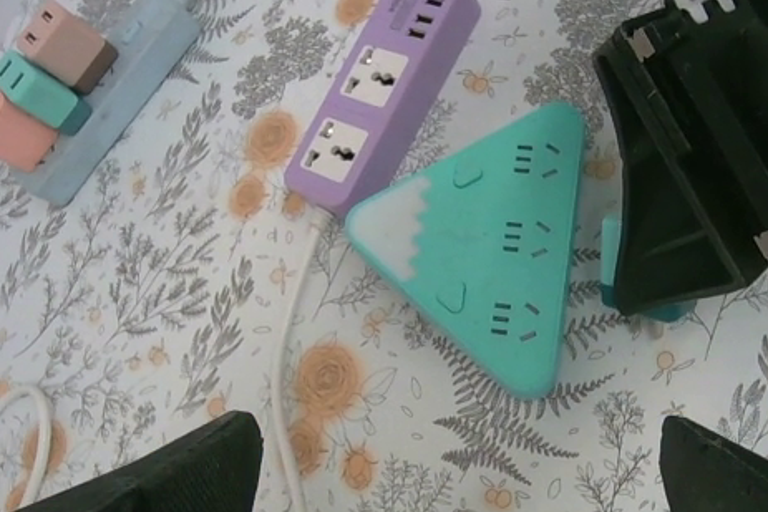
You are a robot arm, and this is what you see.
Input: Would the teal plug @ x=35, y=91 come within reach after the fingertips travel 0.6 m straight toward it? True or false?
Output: True
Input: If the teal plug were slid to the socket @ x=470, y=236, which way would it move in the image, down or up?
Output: down
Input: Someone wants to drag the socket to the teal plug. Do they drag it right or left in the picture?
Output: left
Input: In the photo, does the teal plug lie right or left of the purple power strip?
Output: left
